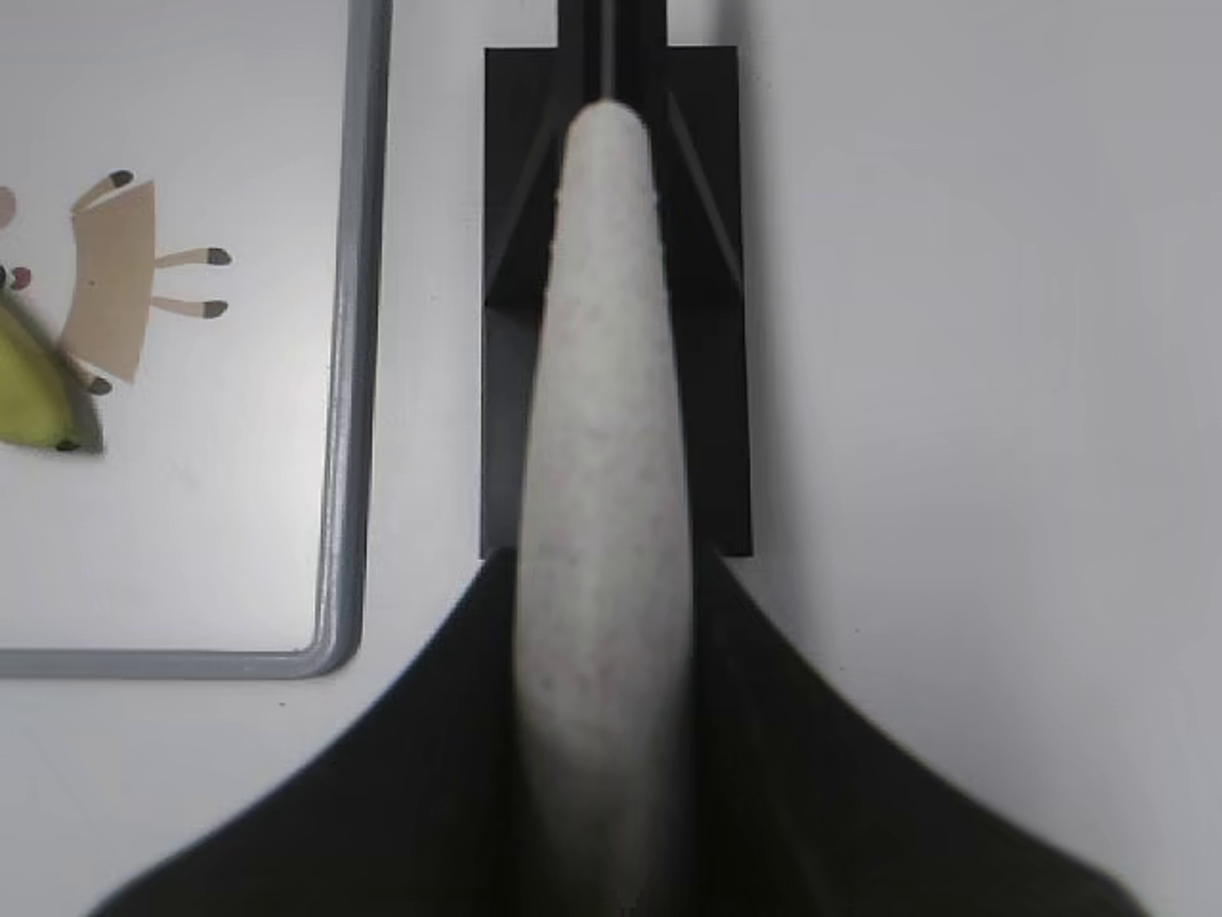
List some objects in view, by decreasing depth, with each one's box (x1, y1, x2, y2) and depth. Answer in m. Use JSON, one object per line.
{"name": "black plastic stand", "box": [481, 0, 752, 556], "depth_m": 0.285}
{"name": "white tray", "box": [0, 0, 390, 678], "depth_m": 0.264}
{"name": "yellow-green toy banana", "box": [0, 294, 80, 451], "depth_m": 0.249}

